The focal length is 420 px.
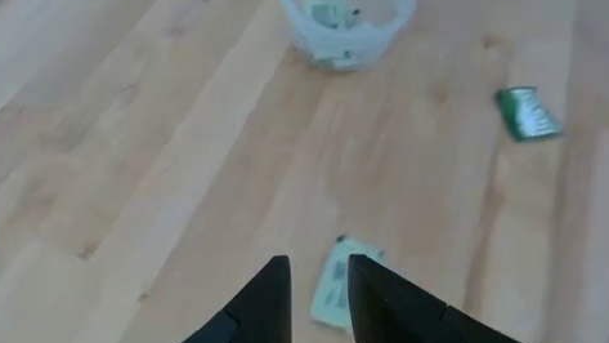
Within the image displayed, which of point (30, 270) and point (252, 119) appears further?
point (252, 119)

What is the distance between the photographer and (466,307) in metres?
0.259

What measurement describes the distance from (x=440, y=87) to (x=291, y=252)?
0.627ft

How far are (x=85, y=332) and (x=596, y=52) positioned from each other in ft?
1.536

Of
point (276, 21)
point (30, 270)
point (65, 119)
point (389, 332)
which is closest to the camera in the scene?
point (389, 332)

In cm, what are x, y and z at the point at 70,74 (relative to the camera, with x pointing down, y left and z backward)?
(-8.1, 19.5, -33.8)

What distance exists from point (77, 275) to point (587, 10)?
500 millimetres

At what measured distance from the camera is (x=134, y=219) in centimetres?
27.4

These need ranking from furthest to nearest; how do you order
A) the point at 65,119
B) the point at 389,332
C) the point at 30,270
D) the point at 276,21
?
the point at 276,21 > the point at 65,119 > the point at 30,270 > the point at 389,332

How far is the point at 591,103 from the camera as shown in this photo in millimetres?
360

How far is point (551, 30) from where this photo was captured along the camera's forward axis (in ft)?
1.334

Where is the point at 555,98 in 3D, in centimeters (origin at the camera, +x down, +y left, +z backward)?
(-5.9, -20.7, -36.0)

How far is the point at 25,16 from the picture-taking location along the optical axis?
0.371 m

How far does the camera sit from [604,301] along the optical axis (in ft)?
0.875

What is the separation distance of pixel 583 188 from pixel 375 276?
0.288m

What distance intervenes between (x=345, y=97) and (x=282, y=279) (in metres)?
0.270

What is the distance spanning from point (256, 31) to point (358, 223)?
0.659ft

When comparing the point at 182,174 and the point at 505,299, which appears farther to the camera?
the point at 182,174

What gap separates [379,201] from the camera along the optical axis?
0.965 feet

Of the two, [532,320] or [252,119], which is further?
[252,119]

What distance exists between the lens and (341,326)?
244 millimetres

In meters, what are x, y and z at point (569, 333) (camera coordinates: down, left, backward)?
(0.098, -0.159, -0.254)

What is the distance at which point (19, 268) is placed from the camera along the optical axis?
0.250 m
